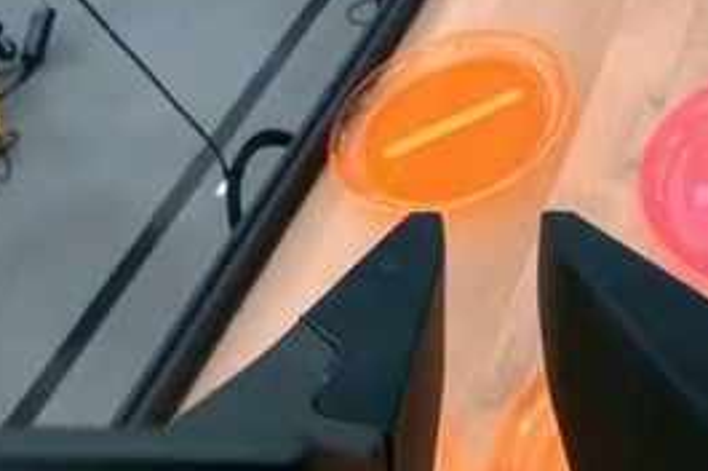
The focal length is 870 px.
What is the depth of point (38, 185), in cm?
238.3
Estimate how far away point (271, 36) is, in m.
2.47
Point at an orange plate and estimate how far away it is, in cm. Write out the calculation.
Location: (452, 119)
Endpoints: (330, 162), (571, 82)
Apparent size = sqrt((571 - 330)^2 + (162 - 82)^2) = 254 px
Physical size: about 16.1 cm
Distance from the camera = focal length * physical size / apparent size = 870 * 16.1 / 254 = 55.1 cm
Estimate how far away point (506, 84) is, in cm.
56.3
